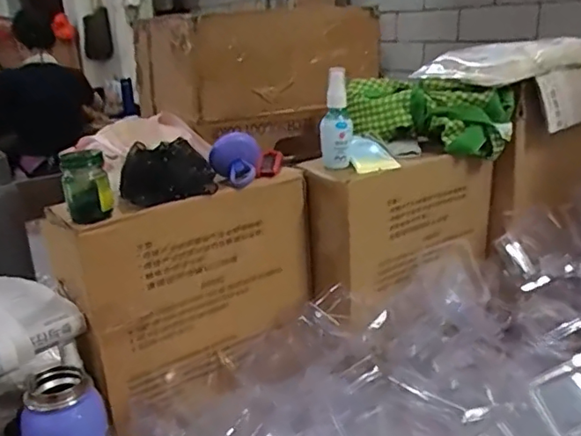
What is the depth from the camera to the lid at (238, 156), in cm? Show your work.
Opposite edges: (237, 131), (237, 188)
Real size parallel to the image plane ≈ 6.5 cm
Apparent size = 188 − 131 = 57 px
Focal length ≈ 580 px
Depth = focal length × real size / apparent size = 580 × 6.5 / 57 = 66.1 cm
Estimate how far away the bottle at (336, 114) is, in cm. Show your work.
Opposite edges: (336, 66), (336, 169)
Real size parallel to the image plane ≈ 12.7 cm
Apparent size = 169 − 66 = 103 px
Depth = focal length × real size / apparent size = 580 × 12.7 / 103 = 71.5 cm
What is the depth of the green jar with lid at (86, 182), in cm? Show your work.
Opposite edges: (78, 150), (93, 223)
Real size parallel to the image plane ≈ 7.4 cm
Apparent size = √((93 − 78)² + (223 − 150)²) = 75 px
Depth = focal length × real size / apparent size = 580 × 7.4 / 75 = 57.2 cm
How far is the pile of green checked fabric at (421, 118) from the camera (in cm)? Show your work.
Opposite edges: (347, 106), (512, 126)
Real size parallel to the image plane ≈ 22.6 cm
Apparent size = √((512 − 347)² + (126 − 106)²) = 166 px
Depth = focal length × real size / apparent size = 580 × 22.6 / 166 = 79.0 cm
